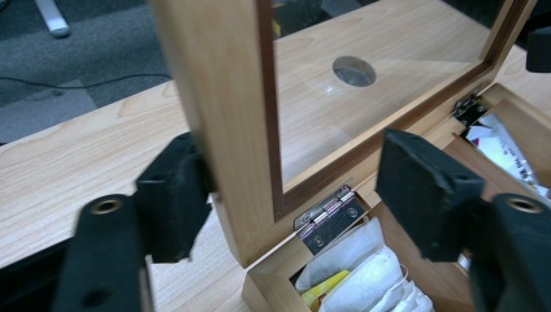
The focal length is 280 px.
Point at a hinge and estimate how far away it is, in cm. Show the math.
Position in the image: (322, 224)
Edge pixels: (318, 204), (341, 233)
Span in the image = √((341 - 318)² + (233 - 204)²) = 37 px
Actual span ≈ 1.8 cm
Depth = focal length · actual span / span in the image = 280 · 1.8 / 37 = 13.6 cm
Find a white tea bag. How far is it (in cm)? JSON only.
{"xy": [361, 242], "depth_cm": 15.1}
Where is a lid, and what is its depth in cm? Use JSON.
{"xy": [293, 100], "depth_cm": 27.7}
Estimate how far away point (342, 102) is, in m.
0.284
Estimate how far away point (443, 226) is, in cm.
6.2
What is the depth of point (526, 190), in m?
0.155
